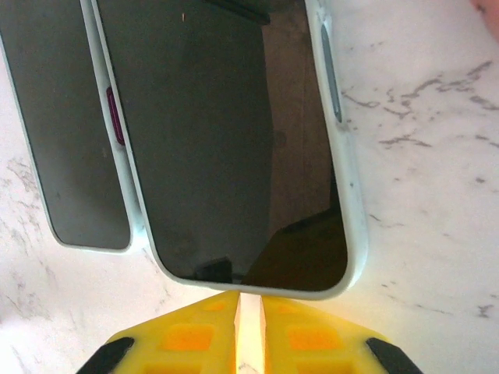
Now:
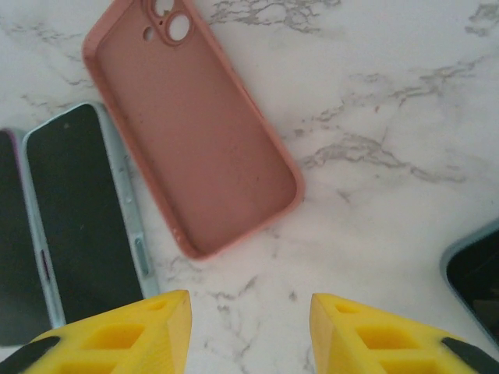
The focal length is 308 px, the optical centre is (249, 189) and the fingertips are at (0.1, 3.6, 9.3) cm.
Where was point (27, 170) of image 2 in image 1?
out of view
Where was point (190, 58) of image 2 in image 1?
out of view
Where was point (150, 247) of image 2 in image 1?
[346, 62]
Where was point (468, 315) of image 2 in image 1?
out of view
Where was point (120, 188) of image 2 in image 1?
out of view
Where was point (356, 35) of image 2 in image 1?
out of view
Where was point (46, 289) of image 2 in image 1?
[117, 158]
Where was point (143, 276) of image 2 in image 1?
[336, 124]
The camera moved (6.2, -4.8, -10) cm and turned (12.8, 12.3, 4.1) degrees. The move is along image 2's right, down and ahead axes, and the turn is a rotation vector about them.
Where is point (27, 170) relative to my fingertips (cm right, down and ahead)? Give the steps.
Match in image 1: out of view, so can't triangulate
Depth by eye ≈ 20.0 cm
Right of the camera ≈ -14.6 cm
Down from the camera ≈ -1.3 cm
From the fingertips = (right, down, depth) - fingertips = (-14.6, -1.3, 20.0) - (0.1, 3.6, 9.3) = (-14.7, -4.9, 10.7) cm
Is that point where the fingertips would close? no
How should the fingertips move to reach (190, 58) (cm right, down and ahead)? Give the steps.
Match in image 1: out of view, so can't triangulate
Depth by eye ≈ 16.2 cm
Right of the camera = (x - centre x) · depth / focal length = (190 - 249) · 16.2 / 308 = -3.1 cm
Down from the camera = (y - centre y) · depth / focal length = (58 - 189) · 16.2 / 308 = -6.9 cm
From the fingertips = (right, down, depth) - fingertips = (-3.1, -6.9, 16.2) - (0.1, 3.6, 9.3) = (-3.2, -10.5, 6.9) cm
Is that point where the fingertips would close? no
